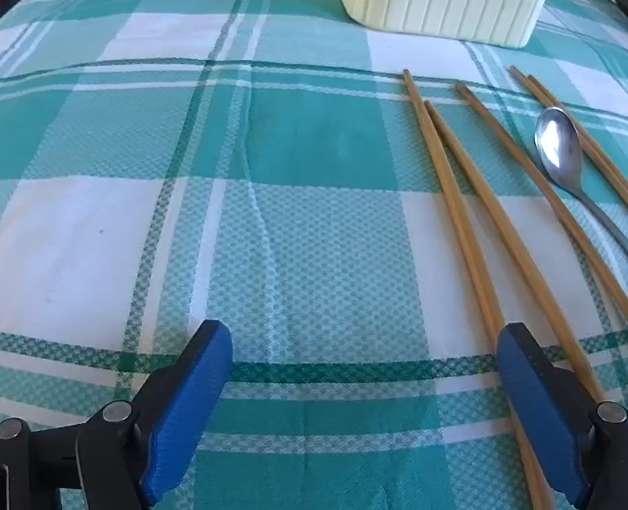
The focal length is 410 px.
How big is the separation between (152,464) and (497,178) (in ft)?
0.594

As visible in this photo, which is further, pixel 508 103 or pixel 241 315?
pixel 508 103

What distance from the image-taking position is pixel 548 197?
170 millimetres

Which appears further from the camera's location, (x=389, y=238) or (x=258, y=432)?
(x=389, y=238)

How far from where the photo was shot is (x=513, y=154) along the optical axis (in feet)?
0.620

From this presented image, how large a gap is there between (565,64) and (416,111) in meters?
0.198

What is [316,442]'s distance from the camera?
0.362 ft

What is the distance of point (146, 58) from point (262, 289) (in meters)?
0.174

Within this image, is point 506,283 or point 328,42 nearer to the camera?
point 506,283

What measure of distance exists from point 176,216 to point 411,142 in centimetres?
11.5

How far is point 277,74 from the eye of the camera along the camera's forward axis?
215 millimetres

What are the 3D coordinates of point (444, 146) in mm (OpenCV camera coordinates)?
(64, -53, 191)

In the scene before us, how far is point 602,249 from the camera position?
159 millimetres

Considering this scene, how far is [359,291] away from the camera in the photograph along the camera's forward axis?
0.462 feet

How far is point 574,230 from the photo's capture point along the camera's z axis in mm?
160

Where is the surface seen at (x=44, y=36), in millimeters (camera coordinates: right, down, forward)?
(-215, -159, 236)

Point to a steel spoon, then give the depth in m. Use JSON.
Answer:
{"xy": [562, 151], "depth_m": 0.178}

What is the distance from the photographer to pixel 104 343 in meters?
0.121
